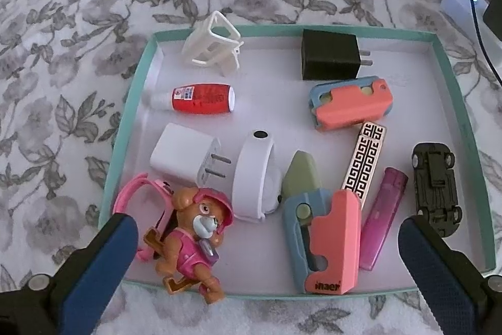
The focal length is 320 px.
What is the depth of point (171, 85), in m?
0.295
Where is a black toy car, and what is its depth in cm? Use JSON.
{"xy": [437, 188], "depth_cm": 20.6}
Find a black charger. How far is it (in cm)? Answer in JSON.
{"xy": [330, 55], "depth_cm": 26.9}
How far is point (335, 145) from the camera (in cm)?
25.4
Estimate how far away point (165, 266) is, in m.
0.167
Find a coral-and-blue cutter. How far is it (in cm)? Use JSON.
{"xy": [326, 242], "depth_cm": 19.0}
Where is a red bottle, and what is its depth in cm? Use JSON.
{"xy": [204, 98], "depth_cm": 26.1}
